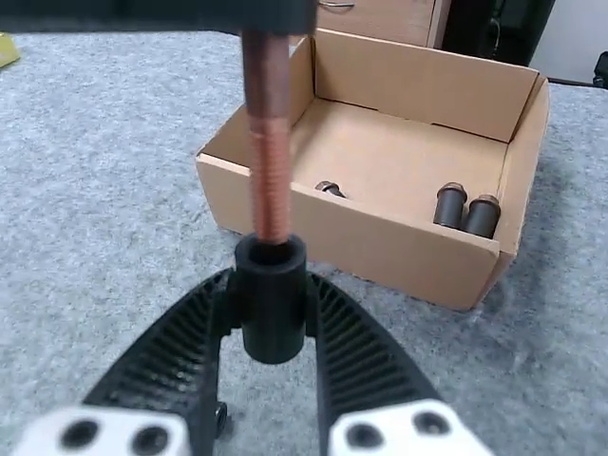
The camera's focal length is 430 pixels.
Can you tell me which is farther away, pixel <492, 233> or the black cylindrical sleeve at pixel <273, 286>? Pixel <492, 233> is further.
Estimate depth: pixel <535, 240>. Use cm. I'd say 28.9 centimetres.
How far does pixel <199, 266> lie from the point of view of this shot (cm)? That's 30.1 centimetres.
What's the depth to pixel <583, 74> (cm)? It's 135.8 centimetres away.
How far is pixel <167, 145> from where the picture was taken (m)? It's 0.389 metres away.
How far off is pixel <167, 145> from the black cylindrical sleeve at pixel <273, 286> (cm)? Estimated: 31.1 centimetres.
